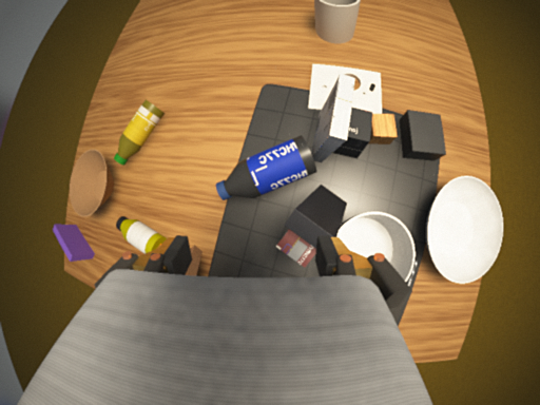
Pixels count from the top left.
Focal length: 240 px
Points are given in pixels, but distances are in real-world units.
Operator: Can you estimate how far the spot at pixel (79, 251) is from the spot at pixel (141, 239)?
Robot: 21 centimetres
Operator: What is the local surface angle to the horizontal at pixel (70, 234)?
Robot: 90°
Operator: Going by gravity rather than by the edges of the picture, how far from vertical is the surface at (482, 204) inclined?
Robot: 38°
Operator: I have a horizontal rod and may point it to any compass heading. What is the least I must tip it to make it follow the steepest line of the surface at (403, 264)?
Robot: 88°
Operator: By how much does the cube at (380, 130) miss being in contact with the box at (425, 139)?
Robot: 2 centimetres
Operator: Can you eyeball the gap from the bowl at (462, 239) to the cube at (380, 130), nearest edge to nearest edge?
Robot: 11 centimetres
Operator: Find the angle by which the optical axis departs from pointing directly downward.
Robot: 11°
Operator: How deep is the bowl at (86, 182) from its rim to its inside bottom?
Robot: 5 centimetres
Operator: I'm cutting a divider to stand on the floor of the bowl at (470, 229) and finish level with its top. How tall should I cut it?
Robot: 5 centimetres
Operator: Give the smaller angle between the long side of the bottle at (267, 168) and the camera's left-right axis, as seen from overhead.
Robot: 22°
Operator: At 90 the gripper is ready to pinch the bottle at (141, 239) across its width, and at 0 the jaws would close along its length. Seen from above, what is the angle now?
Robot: 24°
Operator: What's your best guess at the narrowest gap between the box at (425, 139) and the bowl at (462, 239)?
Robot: 4 centimetres
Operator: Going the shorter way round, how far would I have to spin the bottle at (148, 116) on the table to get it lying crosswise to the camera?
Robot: 53°
